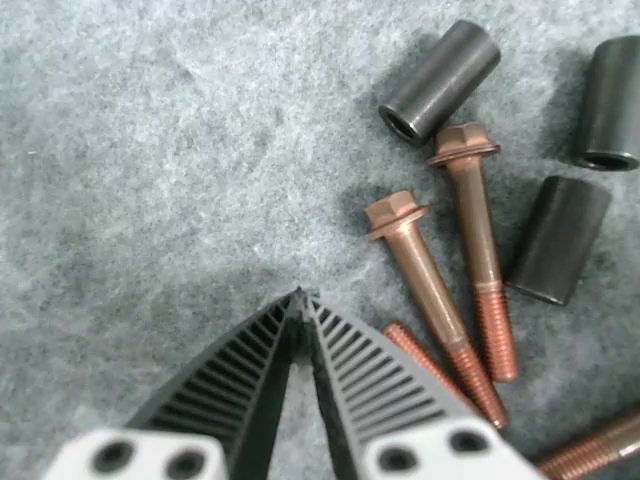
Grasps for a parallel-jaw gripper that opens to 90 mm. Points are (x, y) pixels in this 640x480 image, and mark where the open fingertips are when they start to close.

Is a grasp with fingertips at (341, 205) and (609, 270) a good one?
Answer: Yes

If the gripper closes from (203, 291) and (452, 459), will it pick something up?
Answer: No

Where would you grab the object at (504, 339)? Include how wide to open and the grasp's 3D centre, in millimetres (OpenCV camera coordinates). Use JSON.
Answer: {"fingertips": [[351, 111], [591, 300]], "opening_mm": 88, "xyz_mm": [43, -11, 132]}

